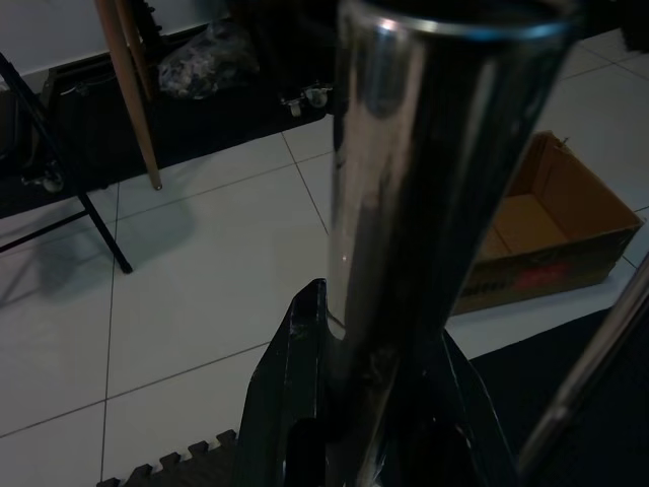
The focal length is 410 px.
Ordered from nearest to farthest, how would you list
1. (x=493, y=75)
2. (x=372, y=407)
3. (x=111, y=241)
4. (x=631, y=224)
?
(x=493, y=75) → (x=372, y=407) → (x=631, y=224) → (x=111, y=241)

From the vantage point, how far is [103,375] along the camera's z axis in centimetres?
91.0

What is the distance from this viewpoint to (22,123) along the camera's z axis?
942mm

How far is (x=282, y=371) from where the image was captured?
67mm

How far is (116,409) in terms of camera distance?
2.820 feet

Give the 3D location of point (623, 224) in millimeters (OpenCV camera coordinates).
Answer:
(582, -50, 802)

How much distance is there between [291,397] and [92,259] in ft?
4.152

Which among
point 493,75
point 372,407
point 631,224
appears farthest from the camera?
point 631,224

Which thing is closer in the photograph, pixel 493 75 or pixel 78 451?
pixel 493 75

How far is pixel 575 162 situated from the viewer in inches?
34.75

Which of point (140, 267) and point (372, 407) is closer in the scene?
point (372, 407)

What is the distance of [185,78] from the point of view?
1.591m

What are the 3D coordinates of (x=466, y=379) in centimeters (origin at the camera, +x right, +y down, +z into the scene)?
(2.3, 2.2, 6.8)

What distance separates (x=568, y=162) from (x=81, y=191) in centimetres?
115.3

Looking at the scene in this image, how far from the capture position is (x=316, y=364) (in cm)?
6.7

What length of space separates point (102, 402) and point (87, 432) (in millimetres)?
61

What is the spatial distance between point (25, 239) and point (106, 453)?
0.568 metres

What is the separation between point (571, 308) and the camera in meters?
0.868

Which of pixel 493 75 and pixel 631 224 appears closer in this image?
pixel 493 75

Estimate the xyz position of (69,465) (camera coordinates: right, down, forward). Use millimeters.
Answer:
(-508, 422, 805)

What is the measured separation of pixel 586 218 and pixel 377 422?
996 millimetres

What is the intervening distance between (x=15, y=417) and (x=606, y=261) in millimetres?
1283

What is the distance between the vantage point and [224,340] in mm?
922
